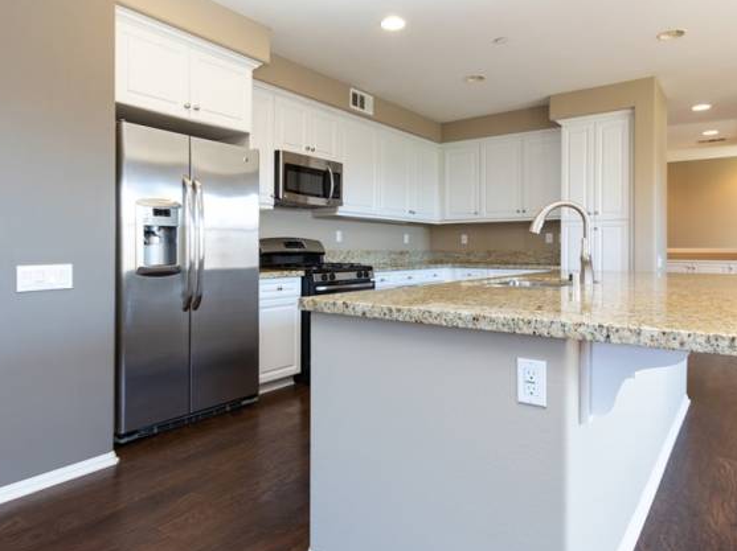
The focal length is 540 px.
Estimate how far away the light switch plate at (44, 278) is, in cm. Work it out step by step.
Edge pixels: (15, 278), (73, 277)
Real size ~ 24.7 cm
Apparent size = sqrt((73 - 15)**2 + (278 - 277)**2) = 58 px
Depth = focal length * real size / apparent size = 540 * 24.7 / 58 = 230.0 cm
